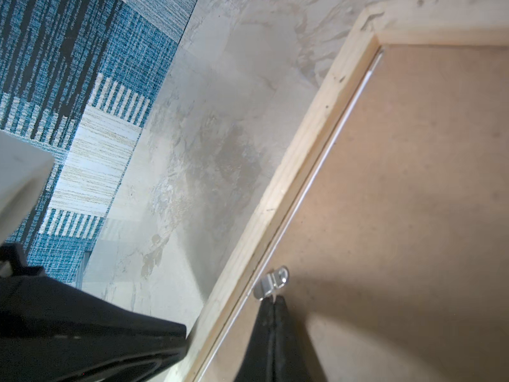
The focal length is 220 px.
**Question:** to point at the brown backing board @ (x=429, y=248) how must the gripper move in left right and up down
Answer in metres. Use signs: + is left and up.
**Answer:** -0.051, 0.040

**Question:** Estimate how much forward motion is left before the fingertips draw level with the small grey metal clip. Answer in metres.
**Answer:** 0.016

